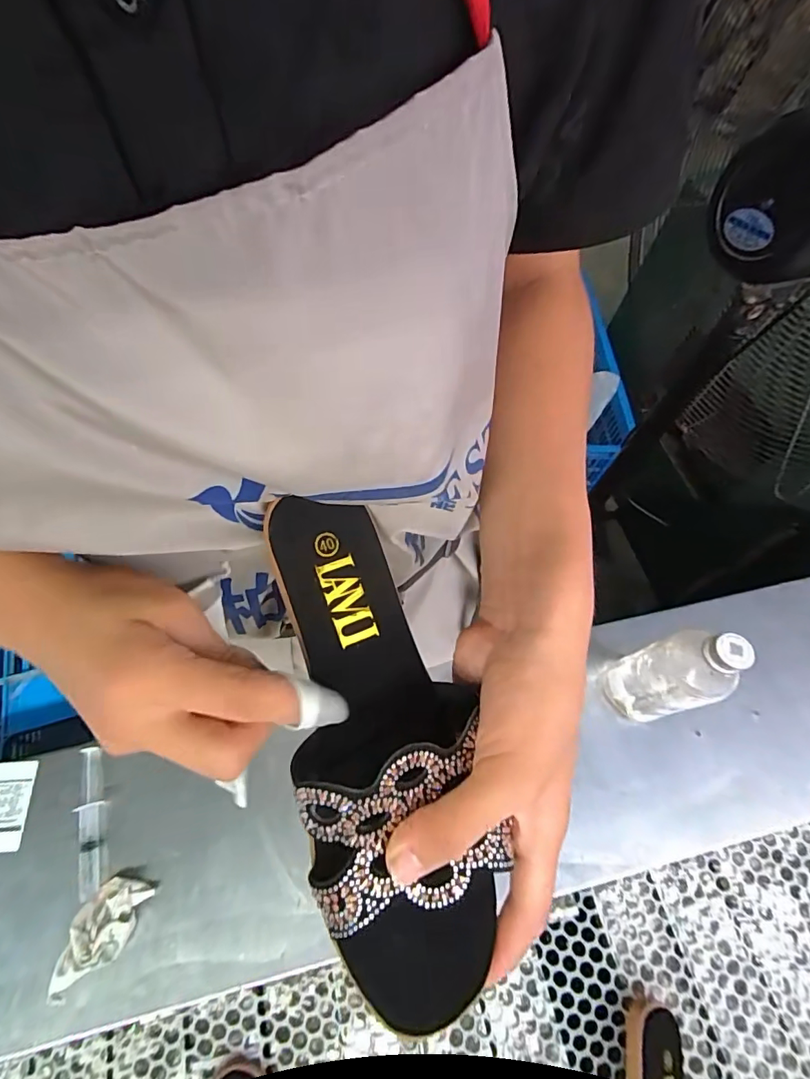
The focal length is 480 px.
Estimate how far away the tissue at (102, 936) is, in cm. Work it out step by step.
Edge pixels: (133, 871), (59, 1002)
Physical size ≈ 13.5 cm
Apparent size = √((133 - 59)² + (1002 - 871)²) = 150 px
Depth = focal length · physical size / apparent size = 480 · 13.5 / 150 = 43.2 cm
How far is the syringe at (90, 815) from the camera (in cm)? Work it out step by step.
Edge pixels: (89, 746), (89, 899)
Physical size ≈ 15.1 cm
Apparent size = 899 - 746 = 153 px
Depth = focal length · physical size / apparent size = 480 · 15.1 / 153 = 47.4 cm
